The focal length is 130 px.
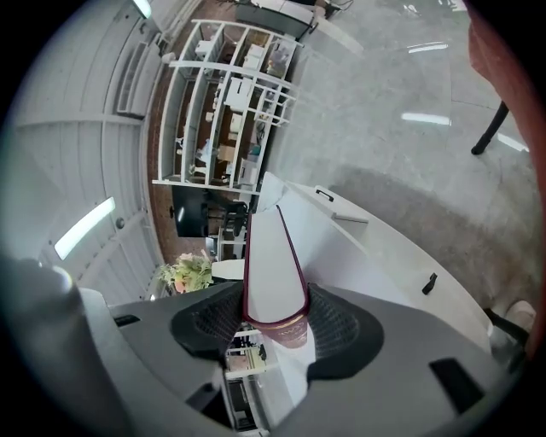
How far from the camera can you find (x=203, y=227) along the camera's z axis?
2665 mm

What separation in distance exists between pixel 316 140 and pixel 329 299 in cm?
120.2

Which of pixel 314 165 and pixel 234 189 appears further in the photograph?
pixel 234 189

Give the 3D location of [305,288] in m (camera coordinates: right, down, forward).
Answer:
(0.018, 0.043, 0.077)

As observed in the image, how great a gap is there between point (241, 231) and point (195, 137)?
7.913 ft

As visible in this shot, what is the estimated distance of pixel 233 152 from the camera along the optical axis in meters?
1.946

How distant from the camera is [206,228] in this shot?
2.700 metres

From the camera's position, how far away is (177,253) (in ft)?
10.574

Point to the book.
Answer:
(271,257)

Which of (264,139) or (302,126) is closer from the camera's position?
(302,126)

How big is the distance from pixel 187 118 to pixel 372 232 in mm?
2610

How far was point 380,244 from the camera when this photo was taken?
15.96 inches

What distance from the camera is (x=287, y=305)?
2.68 inches

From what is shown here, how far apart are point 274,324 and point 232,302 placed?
0.028 meters

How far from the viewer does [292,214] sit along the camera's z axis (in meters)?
0.362

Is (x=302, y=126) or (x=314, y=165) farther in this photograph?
(x=302, y=126)

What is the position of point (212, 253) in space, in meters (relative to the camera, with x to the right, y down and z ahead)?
(-1.852, 0.896, 3.421)

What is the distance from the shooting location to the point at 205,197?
6.755ft
